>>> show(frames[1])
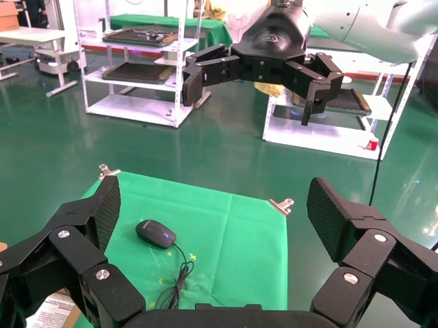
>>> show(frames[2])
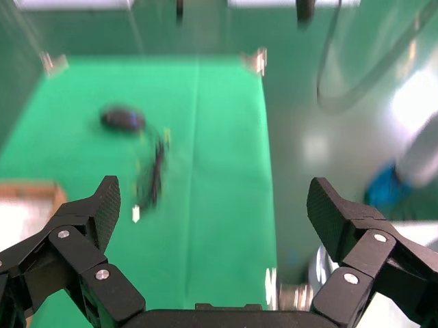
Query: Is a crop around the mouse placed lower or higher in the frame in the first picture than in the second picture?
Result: Lower
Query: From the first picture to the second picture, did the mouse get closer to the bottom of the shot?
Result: No
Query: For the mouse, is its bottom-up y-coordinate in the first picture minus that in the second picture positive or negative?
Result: Negative
